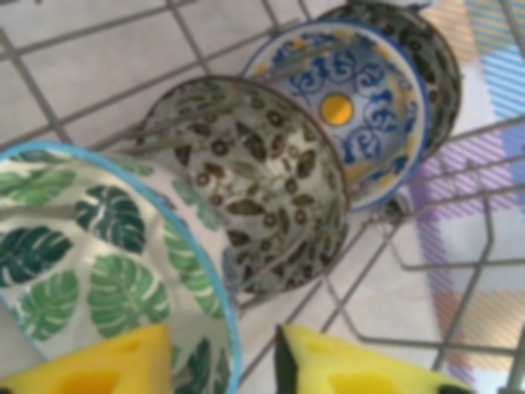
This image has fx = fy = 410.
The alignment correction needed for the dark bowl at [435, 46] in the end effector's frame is one hundred twenty millimetres to the right and forty-six millimetres up.
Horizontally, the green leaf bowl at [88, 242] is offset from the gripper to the left.
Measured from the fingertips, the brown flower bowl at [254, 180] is one hundred sixty-three millimetres away.
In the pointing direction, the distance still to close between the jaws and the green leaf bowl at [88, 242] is one hundred millimetres.
